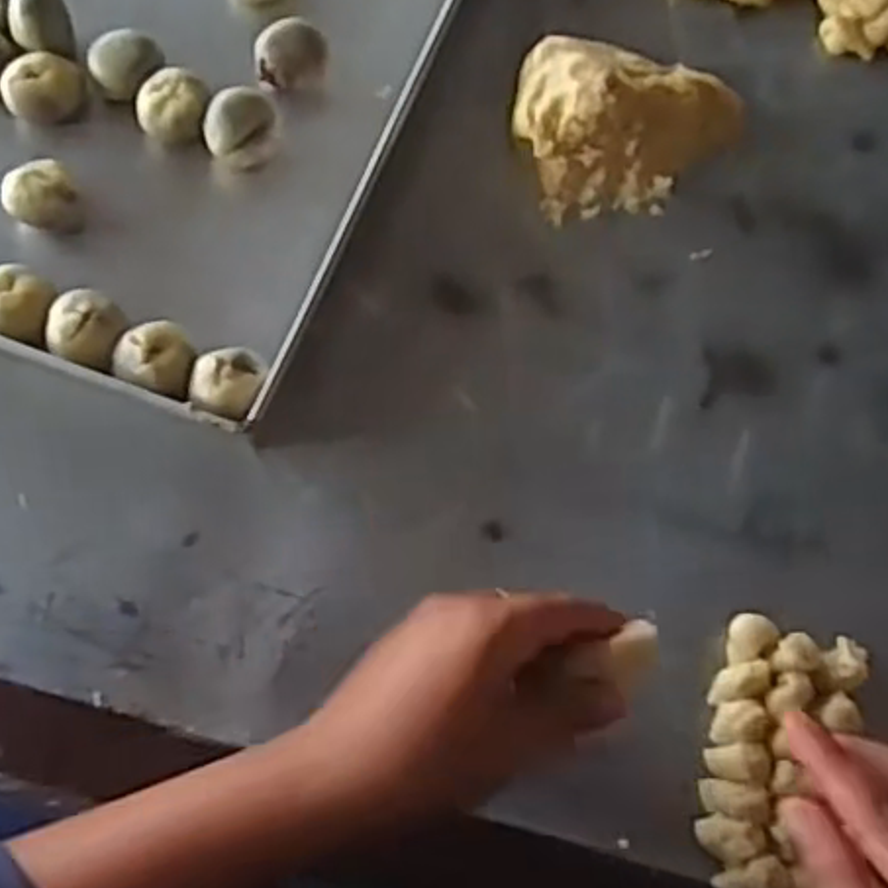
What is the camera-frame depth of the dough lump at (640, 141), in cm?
61.1
